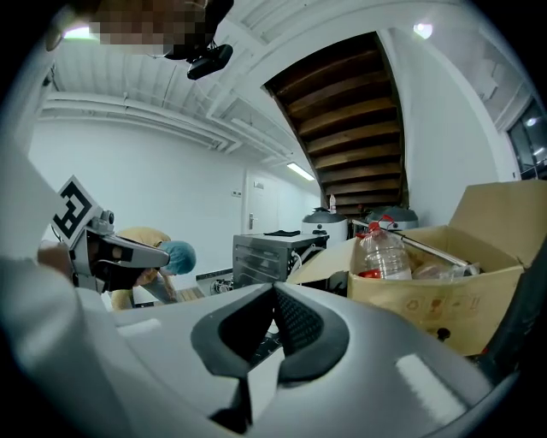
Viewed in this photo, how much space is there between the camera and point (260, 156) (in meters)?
2.857

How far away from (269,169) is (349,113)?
232.7 cm

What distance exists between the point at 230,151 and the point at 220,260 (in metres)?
2.008

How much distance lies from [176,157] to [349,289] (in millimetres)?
2413

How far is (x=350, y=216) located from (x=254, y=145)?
2238 millimetres

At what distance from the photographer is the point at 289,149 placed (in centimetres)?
236.6

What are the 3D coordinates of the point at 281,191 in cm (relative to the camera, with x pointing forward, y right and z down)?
(354.8, 22.8, -74.3)

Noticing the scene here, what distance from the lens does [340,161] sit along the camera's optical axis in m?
1.582

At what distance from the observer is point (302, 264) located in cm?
63.3

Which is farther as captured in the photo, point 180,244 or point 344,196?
point 344,196

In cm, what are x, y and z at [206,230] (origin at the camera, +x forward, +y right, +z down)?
(199.8, -111.4, 21.3)

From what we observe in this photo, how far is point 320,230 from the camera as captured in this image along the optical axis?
134.7 centimetres

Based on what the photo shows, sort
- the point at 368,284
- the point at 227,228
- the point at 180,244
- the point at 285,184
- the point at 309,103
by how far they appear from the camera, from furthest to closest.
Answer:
1. the point at 285,184
2. the point at 227,228
3. the point at 309,103
4. the point at 180,244
5. the point at 368,284

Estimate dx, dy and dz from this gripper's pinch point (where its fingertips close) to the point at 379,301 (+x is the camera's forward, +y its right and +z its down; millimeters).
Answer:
(138, 282, 165)

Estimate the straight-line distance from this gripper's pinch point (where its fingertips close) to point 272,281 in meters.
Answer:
0.641

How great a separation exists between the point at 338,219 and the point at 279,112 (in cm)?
154.8

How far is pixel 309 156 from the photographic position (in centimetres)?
173.8

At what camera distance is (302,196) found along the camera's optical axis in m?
4.461

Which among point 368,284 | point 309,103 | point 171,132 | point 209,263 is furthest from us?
point 209,263

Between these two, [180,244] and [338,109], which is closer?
[180,244]

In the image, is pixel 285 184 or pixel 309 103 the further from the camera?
pixel 285 184

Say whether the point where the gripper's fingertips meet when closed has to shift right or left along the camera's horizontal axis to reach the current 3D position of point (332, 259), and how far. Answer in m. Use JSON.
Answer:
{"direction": "right", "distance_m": 0.252}

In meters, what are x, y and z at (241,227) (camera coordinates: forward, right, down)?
(2.530, -0.640, 0.187)

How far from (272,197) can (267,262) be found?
104.18 inches

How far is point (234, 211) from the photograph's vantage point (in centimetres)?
242.1

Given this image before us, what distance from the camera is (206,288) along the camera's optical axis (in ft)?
5.311

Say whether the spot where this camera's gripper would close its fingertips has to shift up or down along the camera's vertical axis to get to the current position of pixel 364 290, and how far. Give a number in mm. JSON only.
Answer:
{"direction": "down", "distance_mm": 141}
